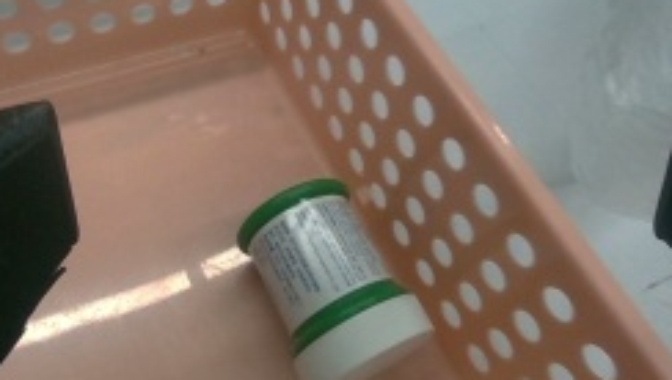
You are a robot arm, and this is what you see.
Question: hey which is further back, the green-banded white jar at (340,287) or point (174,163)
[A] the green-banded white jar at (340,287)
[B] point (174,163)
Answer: B

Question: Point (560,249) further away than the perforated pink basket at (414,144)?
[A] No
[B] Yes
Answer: A

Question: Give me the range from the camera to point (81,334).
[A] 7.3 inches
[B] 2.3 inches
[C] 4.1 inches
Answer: A

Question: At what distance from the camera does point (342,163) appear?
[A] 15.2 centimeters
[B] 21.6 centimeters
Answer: B

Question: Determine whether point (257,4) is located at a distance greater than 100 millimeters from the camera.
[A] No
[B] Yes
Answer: B

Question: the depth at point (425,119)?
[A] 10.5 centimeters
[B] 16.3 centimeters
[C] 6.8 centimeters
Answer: B

